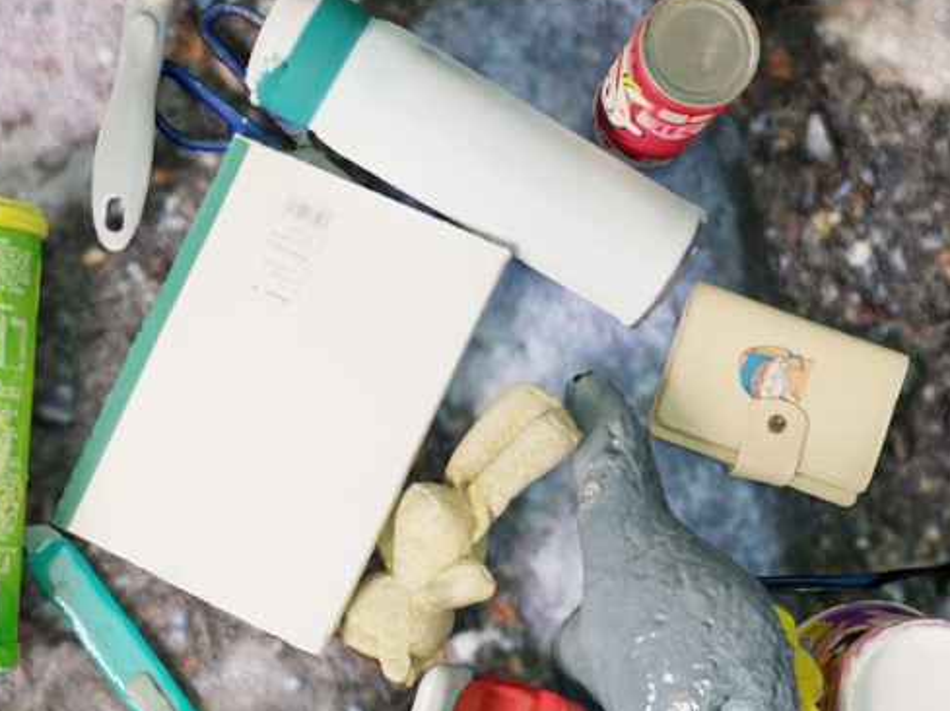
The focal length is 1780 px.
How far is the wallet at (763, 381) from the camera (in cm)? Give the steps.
Edge pixels: (665, 361), (885, 441)
Physical span ≈ 11.6 cm
Span in pixels = √((885 - 665)² + (441 - 361)²) = 234 px
Depth = focal length × physical span / span in pixels = 1780 × 11.6 / 234 = 88.2 cm
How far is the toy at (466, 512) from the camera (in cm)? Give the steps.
Edge pixels: (545, 390), (382, 673)
Physical span ≈ 15.5 cm
Span in pixels = √((545 - 382)² + (673 - 390)²) = 327 px
Depth = focal length × physical span / span in pixels = 1780 × 15.5 / 327 = 84.4 cm
